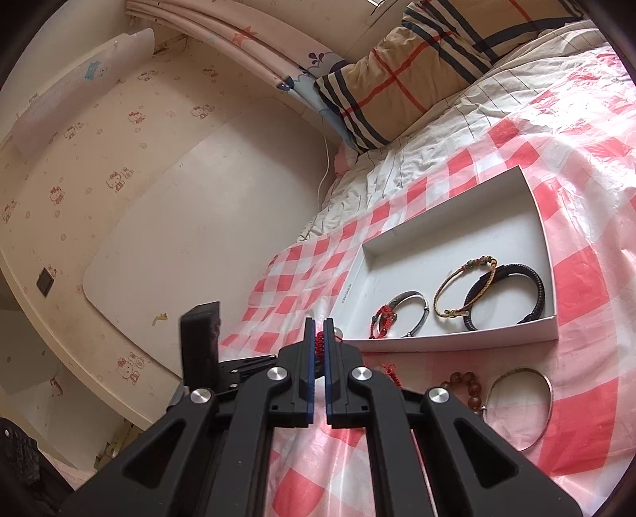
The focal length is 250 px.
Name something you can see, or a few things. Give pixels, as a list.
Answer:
- red cord bracelet (318, 341)

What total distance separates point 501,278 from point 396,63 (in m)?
0.797

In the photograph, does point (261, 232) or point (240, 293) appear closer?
point (240, 293)

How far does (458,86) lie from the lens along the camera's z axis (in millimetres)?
500

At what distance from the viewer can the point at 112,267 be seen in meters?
0.652

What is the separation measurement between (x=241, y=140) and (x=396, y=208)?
85.5 cm

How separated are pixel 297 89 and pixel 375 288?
904mm

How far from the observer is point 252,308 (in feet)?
2.494

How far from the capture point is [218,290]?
2.725 feet

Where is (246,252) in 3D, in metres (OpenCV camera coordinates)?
(-0.278, -0.056, 0.906)

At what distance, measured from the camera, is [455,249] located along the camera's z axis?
0.259 meters

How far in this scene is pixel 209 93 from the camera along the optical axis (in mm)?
953

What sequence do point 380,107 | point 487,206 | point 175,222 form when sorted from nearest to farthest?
point 487,206 → point 380,107 → point 175,222

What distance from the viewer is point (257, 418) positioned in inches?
2.27

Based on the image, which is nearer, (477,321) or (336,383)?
(336,383)

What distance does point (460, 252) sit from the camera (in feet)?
0.821

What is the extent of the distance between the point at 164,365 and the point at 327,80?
1.237 meters

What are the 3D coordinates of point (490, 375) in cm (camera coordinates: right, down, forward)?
(13.2, 8.3, 14.1)
